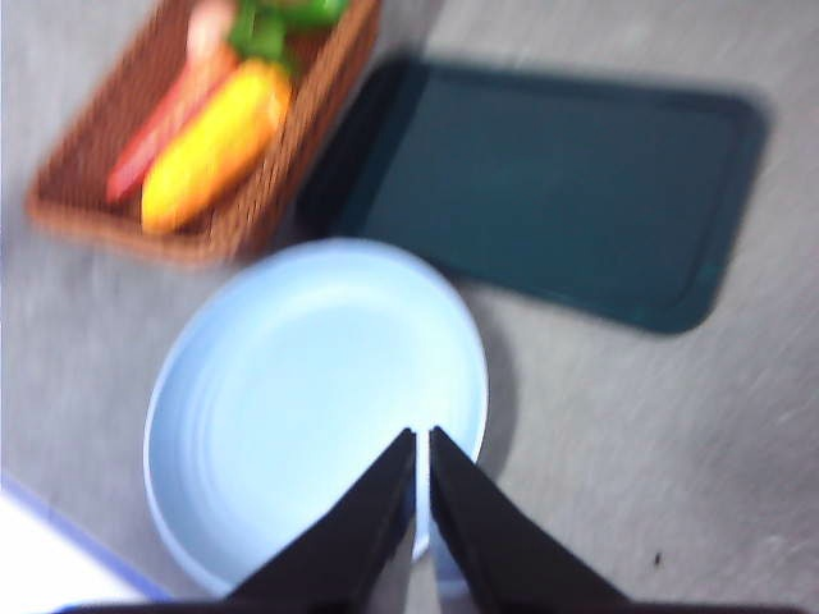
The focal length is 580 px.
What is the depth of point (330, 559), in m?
0.073
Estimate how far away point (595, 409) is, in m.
0.291
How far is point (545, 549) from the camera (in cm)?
7.5
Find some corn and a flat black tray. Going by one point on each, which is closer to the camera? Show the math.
Corn: pixel (218, 143), depth ~ 38.1 cm
Flat black tray: pixel (563, 192), depth ~ 34.4 cm
Compare the depths: 34.4 < 38.1
Closer: flat black tray
